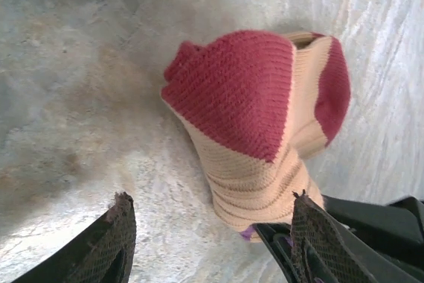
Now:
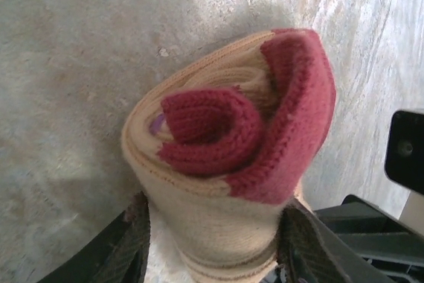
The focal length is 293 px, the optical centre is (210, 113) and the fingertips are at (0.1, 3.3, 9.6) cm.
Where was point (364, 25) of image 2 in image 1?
[380, 47]
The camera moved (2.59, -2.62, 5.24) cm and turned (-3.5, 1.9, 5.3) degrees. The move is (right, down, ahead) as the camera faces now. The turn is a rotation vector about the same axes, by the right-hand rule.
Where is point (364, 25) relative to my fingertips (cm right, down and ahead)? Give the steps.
In image 1: (380, 47)
Lens distortion: small
Without the rotation = (380, 47) rotated by (3.5, -1.9, -5.3) degrees = (362, 14)
Parallax in y = 14 - 25 = -11 px
Pixels from centre = 14 - 113 = -99 px
Depth = (focal length * move down - pixels from centre * move ahead) / parallax = (293 * (-2.62) - (-99) * 5.24) / (-11) = (-767.66 - (-518.76)) / (-11) = -248.9 / (-11) = 22.6 cm
Right of the camera ~ 12.1 cm
Down from the camera ~ -6.8 cm
Offset = (right, down, depth) - fingertips = (12.1, -6.8, 22.6) - (0.1, 3.3, 9.6) = (12.0, -10.1, 13.0) cm
Between the fingers? no
